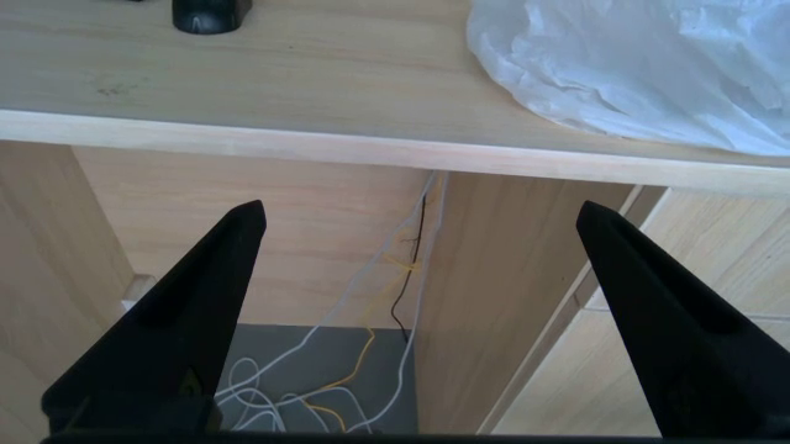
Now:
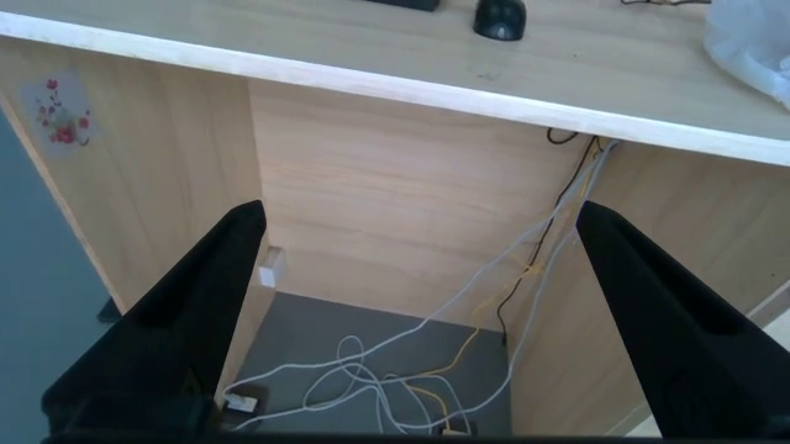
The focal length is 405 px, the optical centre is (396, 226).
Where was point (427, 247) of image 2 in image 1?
[306, 255]
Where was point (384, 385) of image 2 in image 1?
[281, 408]
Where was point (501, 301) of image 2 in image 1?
[394, 300]
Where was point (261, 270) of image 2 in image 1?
[123, 303]
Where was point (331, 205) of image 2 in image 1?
[189, 222]
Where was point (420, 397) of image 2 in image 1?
[320, 415]
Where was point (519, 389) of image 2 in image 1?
[419, 390]
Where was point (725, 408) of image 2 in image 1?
on the gripper
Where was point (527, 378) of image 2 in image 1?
[423, 379]
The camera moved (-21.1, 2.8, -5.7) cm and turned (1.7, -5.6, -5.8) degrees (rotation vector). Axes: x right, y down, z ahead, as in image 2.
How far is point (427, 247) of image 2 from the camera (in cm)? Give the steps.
Match in image 1: (306, 255)
Lens distortion: small
With the camera's turn undone = (306, 255) rotated by (-1.7, 5.6, 5.8) degrees = (344, 259)
Disparity in x = 344 - 427 = -83 px
Pixels from centre = 344 - 396 = -52 px
Depth = (focal length × move right - pixels from centre × move ahead) / disparity = (405 × (-21.1) - (-52) × (-5.7)) / (-83) = (-8545.5 - 296.4) / (-83) = -8841.9 / (-83) = 106.5 cm
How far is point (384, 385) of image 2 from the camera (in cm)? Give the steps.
Match in image 1: (281, 408)
Lens distortion: small
With the camera's turn undone = (281, 408) rotated by (-1.7, 5.6, 5.8) degrees = (303, 407)
Disparity in x = 303 - 384 = -81 px
Pixels from centre = 303 - 396 = -93 px
Depth = (focal length × move right - pixels from centre × move ahead) / disparity = (405 × (-21.1) - (-93) × (-5.7)) / (-81) = (-8545.5 - 530.1) / (-81) = -9075.6 / (-81) = 112.0 cm
